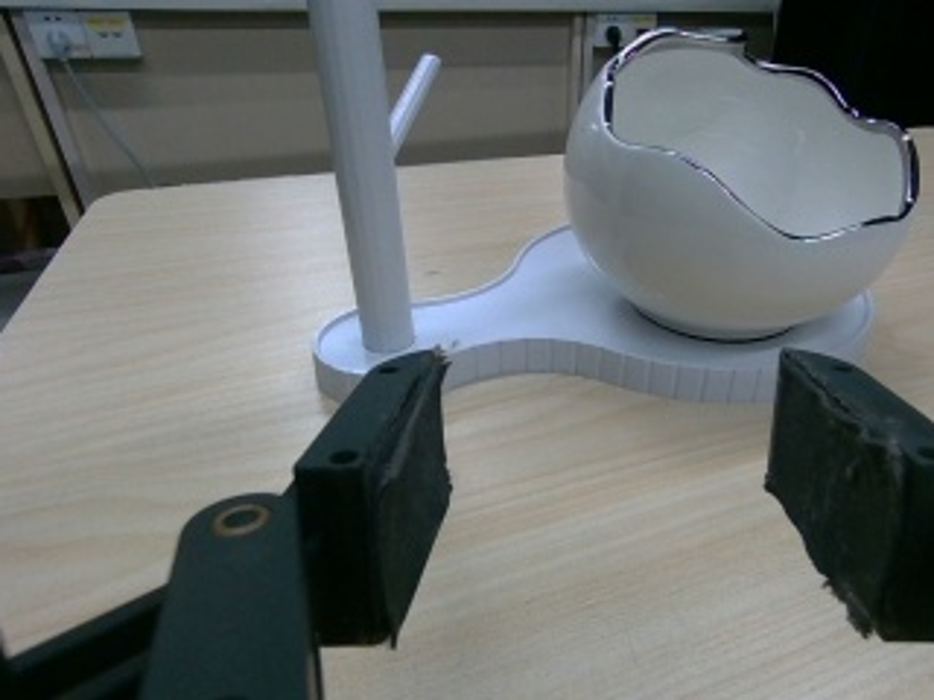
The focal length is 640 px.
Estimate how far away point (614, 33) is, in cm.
157.6
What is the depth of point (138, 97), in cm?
129.6
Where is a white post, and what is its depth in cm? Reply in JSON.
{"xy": [372, 226], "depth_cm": 21.6}
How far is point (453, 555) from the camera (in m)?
0.176
